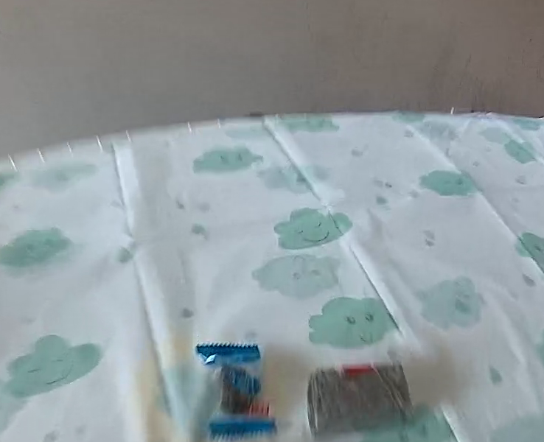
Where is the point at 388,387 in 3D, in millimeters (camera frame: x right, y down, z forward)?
(71, 96, 251)

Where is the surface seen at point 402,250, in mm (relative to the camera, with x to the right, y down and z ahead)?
(111, 22, 377)

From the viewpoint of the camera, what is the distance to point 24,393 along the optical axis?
249mm

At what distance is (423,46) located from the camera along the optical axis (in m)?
1.225

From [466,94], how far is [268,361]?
136.8 cm

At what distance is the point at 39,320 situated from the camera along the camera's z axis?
0.961ft

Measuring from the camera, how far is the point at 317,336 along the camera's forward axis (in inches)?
12.01

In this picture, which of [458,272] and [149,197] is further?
[149,197]

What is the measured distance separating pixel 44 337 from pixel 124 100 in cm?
91.1

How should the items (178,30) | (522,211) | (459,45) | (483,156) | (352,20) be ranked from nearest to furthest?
(522,211) → (483,156) → (178,30) → (352,20) → (459,45)

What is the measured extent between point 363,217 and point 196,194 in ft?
0.491

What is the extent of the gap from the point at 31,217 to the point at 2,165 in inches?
4.62

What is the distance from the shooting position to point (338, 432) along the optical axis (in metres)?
0.252

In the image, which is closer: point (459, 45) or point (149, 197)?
point (149, 197)

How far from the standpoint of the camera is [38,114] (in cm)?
101.7

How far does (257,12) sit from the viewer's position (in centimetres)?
104.3

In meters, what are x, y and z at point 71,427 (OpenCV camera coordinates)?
(-0.123, 0.122, 0.236)

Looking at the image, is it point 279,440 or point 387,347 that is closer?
point 279,440

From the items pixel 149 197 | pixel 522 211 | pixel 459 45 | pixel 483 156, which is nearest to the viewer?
pixel 149 197

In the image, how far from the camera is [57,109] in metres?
1.029

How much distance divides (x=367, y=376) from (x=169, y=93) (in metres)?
1.005

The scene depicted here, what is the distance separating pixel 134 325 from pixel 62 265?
0.089 metres

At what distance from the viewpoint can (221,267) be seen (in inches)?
13.53
